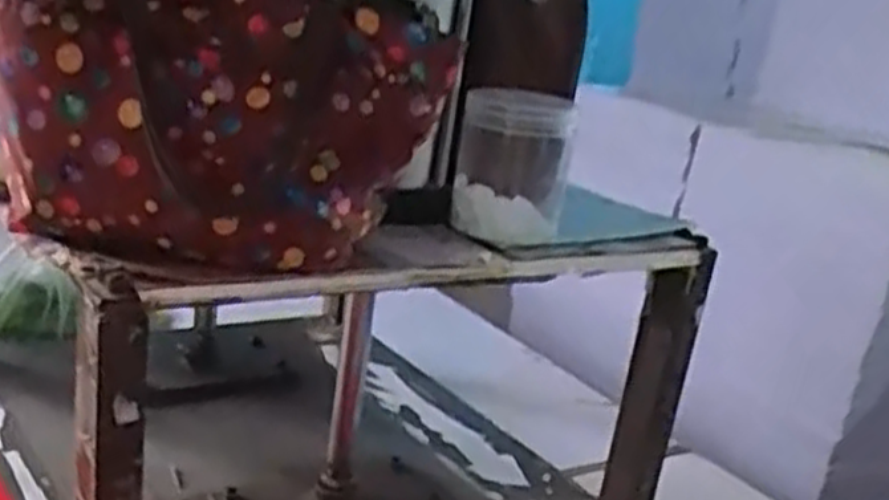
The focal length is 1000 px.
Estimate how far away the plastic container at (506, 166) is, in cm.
73.6
